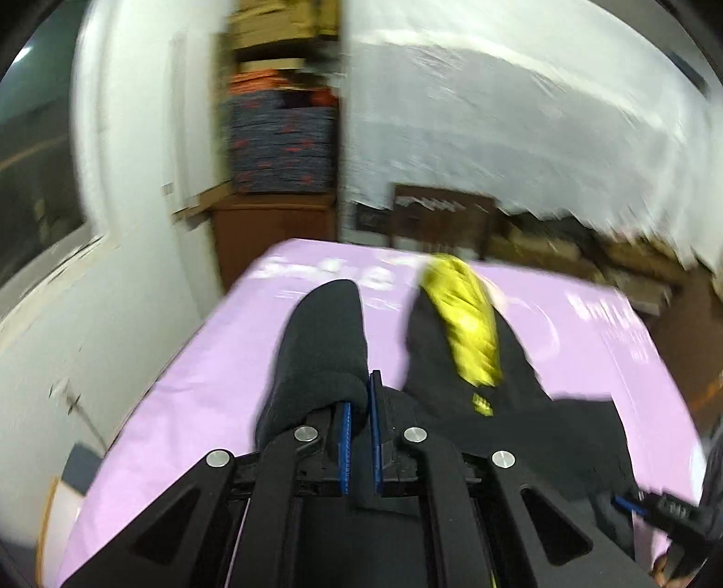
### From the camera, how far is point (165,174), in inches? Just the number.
34.9

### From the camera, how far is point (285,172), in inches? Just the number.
47.3

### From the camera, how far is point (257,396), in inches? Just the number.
11.7

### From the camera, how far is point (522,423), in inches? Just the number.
10.4

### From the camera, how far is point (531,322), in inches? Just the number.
17.3

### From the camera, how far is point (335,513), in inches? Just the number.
7.5

